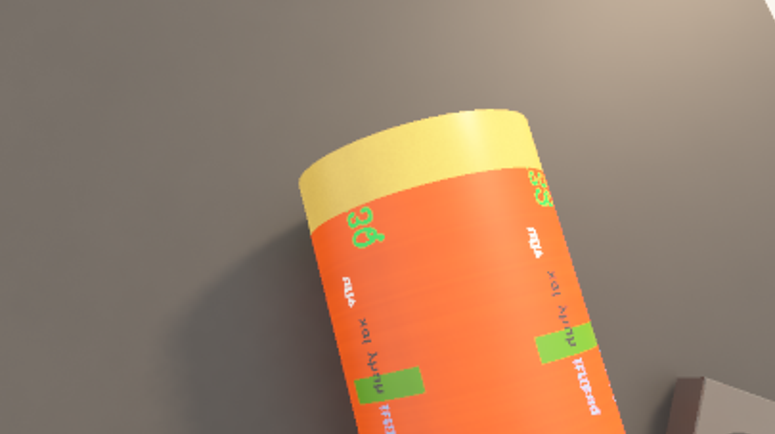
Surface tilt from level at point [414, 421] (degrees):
46
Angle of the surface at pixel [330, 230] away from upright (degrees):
21
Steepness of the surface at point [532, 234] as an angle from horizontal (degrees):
26
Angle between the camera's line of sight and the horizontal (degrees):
72
